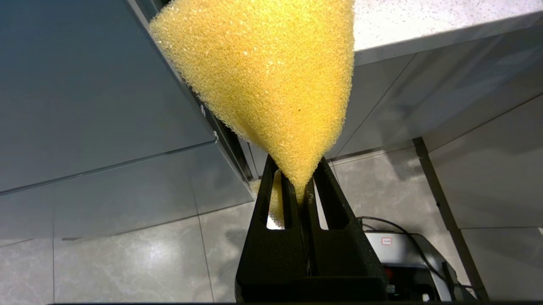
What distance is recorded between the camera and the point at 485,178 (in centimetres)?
82.2

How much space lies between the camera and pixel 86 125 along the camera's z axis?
290mm

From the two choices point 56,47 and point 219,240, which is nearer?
point 56,47

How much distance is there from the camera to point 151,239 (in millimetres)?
1083

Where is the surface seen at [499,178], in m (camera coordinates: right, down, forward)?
(0.647, 0.064, 0.776)

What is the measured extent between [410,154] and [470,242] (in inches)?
14.97

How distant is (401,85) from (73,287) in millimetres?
1288

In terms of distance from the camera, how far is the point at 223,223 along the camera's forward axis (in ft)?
3.602

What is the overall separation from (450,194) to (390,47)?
860 mm

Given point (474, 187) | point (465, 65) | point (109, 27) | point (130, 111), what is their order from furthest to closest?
point (474, 187) > point (465, 65) > point (130, 111) > point (109, 27)

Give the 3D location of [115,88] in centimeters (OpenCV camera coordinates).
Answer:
(-13.9, -6.1, 24.1)

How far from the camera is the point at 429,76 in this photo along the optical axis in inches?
19.70

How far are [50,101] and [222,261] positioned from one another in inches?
36.57

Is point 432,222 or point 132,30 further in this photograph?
point 432,222

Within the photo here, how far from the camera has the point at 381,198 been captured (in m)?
1.078

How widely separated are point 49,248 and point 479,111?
1.579 metres

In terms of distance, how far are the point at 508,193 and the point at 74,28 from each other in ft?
3.280

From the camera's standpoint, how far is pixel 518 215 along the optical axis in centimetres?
74.8

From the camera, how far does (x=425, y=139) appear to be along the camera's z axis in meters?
1.053

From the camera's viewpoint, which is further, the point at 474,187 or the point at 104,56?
the point at 474,187

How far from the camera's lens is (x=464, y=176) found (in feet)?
2.966

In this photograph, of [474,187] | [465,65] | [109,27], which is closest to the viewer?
[109,27]

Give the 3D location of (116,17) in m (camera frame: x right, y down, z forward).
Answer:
(-0.100, -0.089, 0.173)
